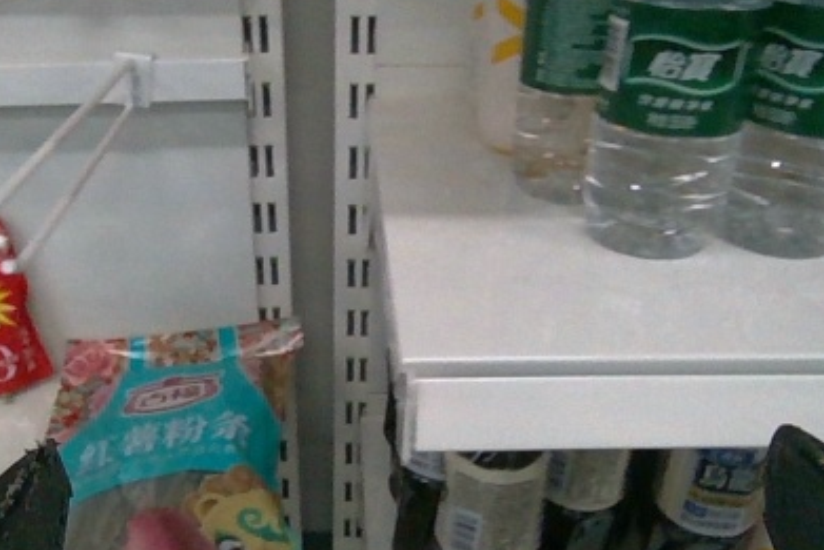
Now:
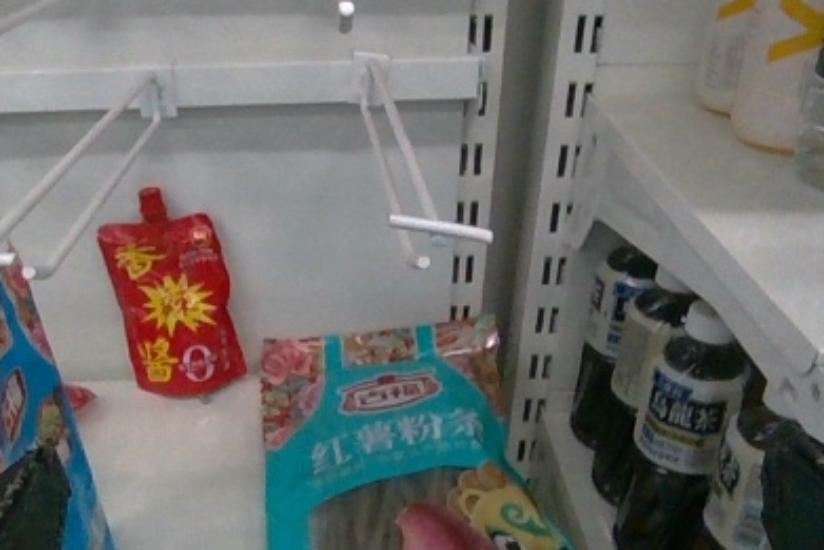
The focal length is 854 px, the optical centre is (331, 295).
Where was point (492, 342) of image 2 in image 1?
[294, 344]
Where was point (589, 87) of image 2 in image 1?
[370, 88]
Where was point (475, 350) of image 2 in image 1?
[277, 353]
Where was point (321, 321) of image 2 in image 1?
[129, 322]
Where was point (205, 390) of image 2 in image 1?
[8, 391]
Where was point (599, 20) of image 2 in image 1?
[373, 20]
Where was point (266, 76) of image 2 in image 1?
[31, 77]
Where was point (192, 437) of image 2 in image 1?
out of view
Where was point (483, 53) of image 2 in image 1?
[259, 54]
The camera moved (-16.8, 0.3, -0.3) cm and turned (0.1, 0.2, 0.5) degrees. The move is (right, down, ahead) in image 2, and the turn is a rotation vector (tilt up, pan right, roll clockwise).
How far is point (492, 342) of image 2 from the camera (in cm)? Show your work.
Match in image 1: (294, 344)
Lens distortion: small
Without the rotation = (294, 344) rotated by (-0.1, -0.2, -0.5) degrees = (291, 346)
Shift in x = 291 − 492 = -201 px
Pixels from centre = 291 − 331 = -40 px
Depth = (focal length × move right − pixels from centre × move ahead) ÷ shift = (854 × (-16.8) − (-40) × (-0.3)) ÷ (-201) = (-14347.2 − 12) ÷ (-201) = -14359.2 ÷ (-201) = 71.4 cm
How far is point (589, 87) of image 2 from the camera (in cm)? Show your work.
Match in image 1: (370, 88)
Lens distortion: small
Without the rotation = (370, 88) rotated by (-0.1, -0.2, -0.5) degrees = (365, 89)
Shift in x = 365 − 589 = -224 px
Pixels from centre = 365 − 331 = 34 px
Depth = (focal length × move right − pixels from centre × move ahead) ÷ shift = (854 × (-16.8) − 34 × (-0.3)) ÷ (-224) = (-14347.2 − (-10.2)) ÷ (-224) = -14337 ÷ (-224) = 64.0 cm
